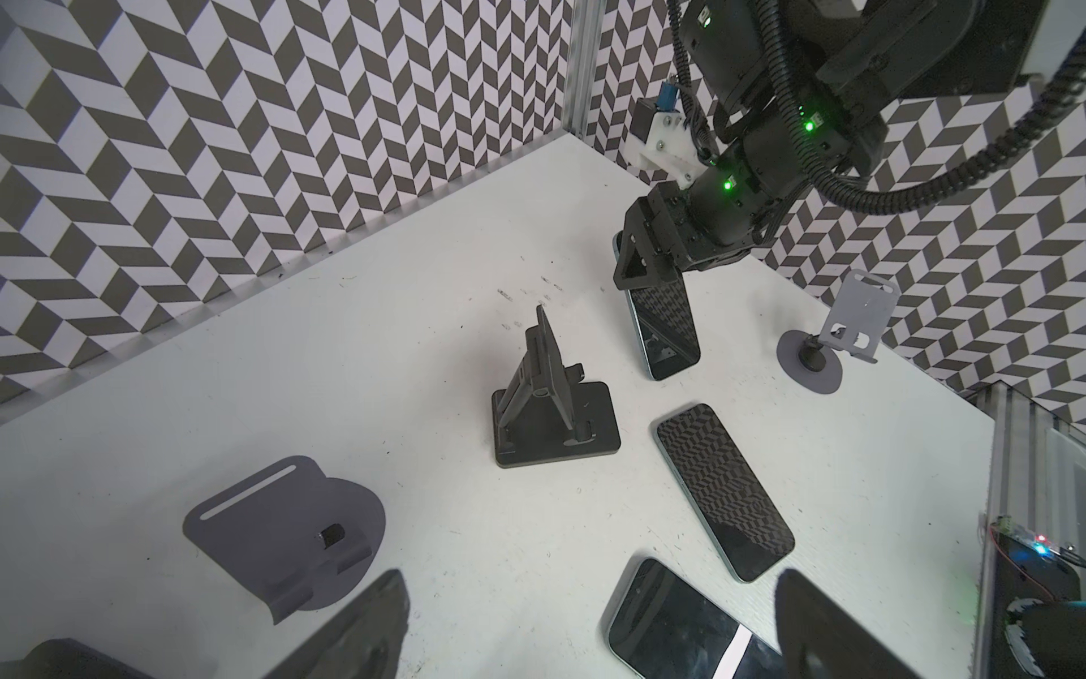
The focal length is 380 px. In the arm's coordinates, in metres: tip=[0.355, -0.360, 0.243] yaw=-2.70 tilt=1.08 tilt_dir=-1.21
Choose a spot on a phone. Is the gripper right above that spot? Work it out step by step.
Phone: pixel (663, 329)
Spot straight below the gripper: (535, 632)
Offset right in the image ≈ 0.111 m
Offset up in the image ≈ 0.238 m
Image right, in the arm's axes = (cos(yaw), sin(yaw)) = (cos(-2.70), sin(-2.70)) = (-0.904, -0.427)
Image up, in the arm's axes = (-sin(yaw), cos(yaw)) = (0.427, -0.904)
Move = offset right × image right + offset up × image up = 0.111 × (-0.904, -0.427) + 0.238 × (0.427, -0.904) = (0.001, -0.263) m
Target = tip + move = (0.355, -0.360) + (0.001, -0.263) = (0.356, -0.623) m
Distance to move = √(0.001² + (-0.263)²) = 0.263 m
Lined up (within 0.02 m)? 0.263 ≥ 0.02, so no
